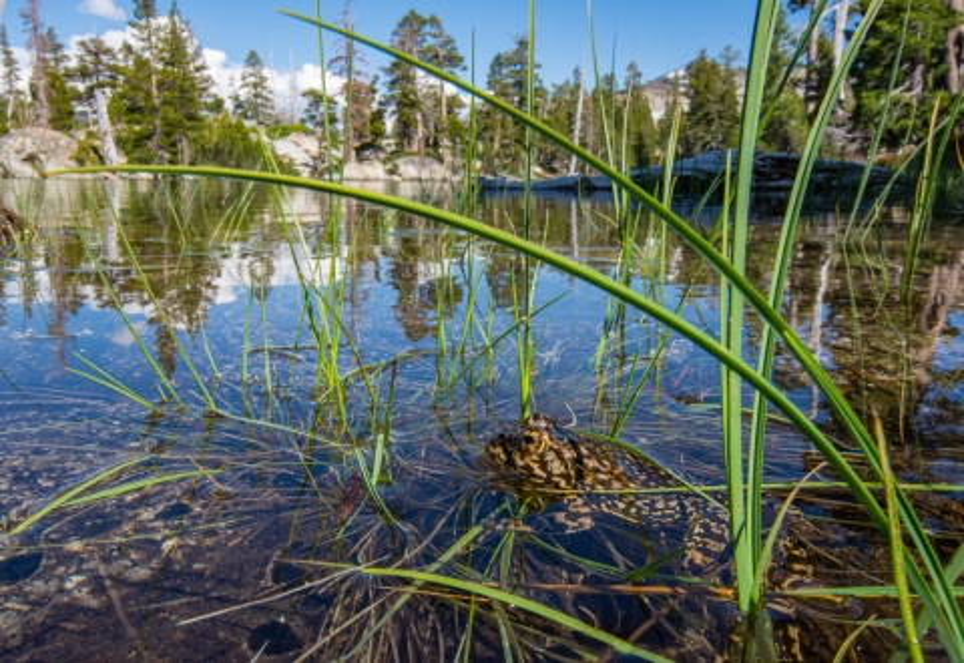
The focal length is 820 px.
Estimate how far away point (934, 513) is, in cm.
43.1
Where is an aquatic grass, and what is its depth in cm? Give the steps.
Position in the image: (133, 334)
Edges: (75, 219), (155, 410)
Size in the image = sqrt((155 - 75)^2 + (410 - 219)^2) = 207 px
True size ≈ 12.0 cm
Distance = focal length * true size / size in the image = 820 * 12.0 / 207 = 47.5 cm
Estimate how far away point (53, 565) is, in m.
0.419
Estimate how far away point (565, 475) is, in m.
0.444
